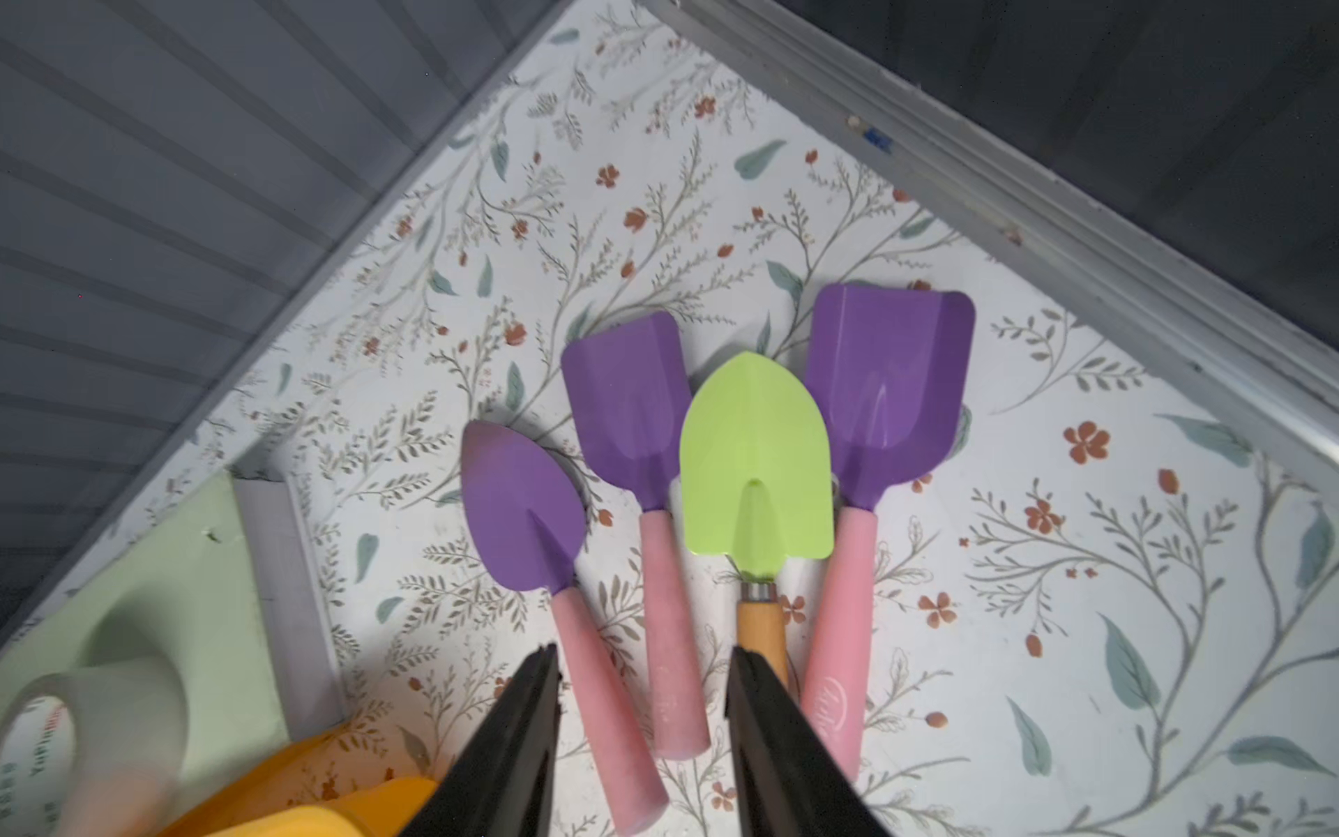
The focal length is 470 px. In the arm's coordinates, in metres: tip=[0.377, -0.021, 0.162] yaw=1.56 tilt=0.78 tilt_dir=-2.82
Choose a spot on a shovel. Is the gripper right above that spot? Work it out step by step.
Shovel: pixel (890, 341)
Going straight down, the gripper lands at: (743, 604)
Offset right in the image ~ 0.076 m
Offset up in the image ~ 0.115 m
Image right, in the arm's axes = (cos(yaw), sin(yaw)) = (cos(1.56), sin(1.56)) = (0.011, 1.000)
Image up, in the arm's axes = (-sin(yaw), cos(yaw)) = (-1.000, 0.011)
Move = offset right * image right + offset up * image up = 0.076 * (0.011, 1.000) + 0.115 * (-1.000, 0.011) = (-0.114, 0.077) m
New position = tip + move = (0.377, -0.021) + (-0.114, 0.077) = (0.263, 0.056) m
Length of the move = sqrt((-0.114)**2 + 0.077**2) = 0.138 m
Lined up (within 0.02 m)? 0.138 >= 0.02, so no
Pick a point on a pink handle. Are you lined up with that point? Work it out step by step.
Pink handle: pixel (630, 780)
Going straight down, the gripper lands at: (743, 604)
Offset right in the image ~ -0.052 m
Offset up in the image ~ -0.070 m
Image right, in the arm's axes = (cos(yaw), sin(yaw)) = (cos(1.56), sin(1.56)) = (0.011, 1.000)
Image up, in the arm's axes = (-sin(yaw), cos(yaw)) = (-1.000, 0.011)
Move = offset right * image right + offset up * image up = -0.052 * (0.011, 1.000) + (-0.070) * (-1.000, 0.011) = (0.069, -0.053) m
New position = tip + move = (0.377, -0.021) + (0.069, -0.053) = (0.446, -0.074) m
Length of the move = sqrt(0.069**2 + (-0.053)**2) = 0.087 m
Lined up (within 0.02 m)? 0.087 >= 0.02, so no
